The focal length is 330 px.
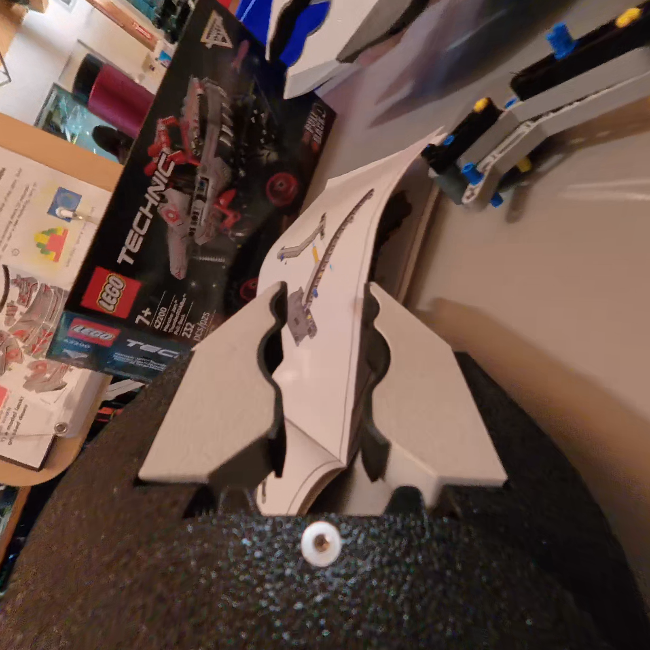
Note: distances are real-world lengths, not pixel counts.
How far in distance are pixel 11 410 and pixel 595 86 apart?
0.477 meters

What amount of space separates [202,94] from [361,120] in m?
0.131

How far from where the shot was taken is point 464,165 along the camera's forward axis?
13.5 centimetres

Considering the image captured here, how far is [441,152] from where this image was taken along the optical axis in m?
0.138

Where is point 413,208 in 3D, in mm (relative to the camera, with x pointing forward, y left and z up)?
(192, -53, 69)

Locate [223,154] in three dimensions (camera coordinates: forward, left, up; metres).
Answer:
(0.266, 0.083, 0.141)

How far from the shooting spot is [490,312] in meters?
0.140

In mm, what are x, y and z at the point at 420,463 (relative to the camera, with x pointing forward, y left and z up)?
(66, -19, -28)

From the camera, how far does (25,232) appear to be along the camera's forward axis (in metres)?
0.324

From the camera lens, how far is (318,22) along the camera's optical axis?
0.303 metres

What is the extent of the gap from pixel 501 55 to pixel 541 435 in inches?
8.41

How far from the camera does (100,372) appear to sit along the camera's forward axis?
299mm

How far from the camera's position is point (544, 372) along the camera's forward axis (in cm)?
11.8

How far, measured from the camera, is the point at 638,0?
0.438ft

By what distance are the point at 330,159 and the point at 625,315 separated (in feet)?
0.871

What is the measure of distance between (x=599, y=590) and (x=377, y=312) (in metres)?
0.083

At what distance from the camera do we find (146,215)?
0.241m

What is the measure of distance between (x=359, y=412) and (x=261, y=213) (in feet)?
0.667
